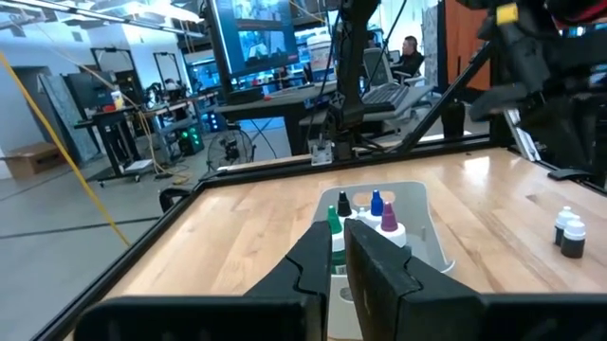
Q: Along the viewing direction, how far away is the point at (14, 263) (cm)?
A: 241.3 cm
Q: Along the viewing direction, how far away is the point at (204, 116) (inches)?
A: 200.1 in
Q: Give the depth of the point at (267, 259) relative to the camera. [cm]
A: 45.5 cm
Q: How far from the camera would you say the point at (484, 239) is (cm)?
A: 41.2 cm
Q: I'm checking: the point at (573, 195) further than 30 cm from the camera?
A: yes
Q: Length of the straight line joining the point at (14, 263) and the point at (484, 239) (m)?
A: 3.299 m
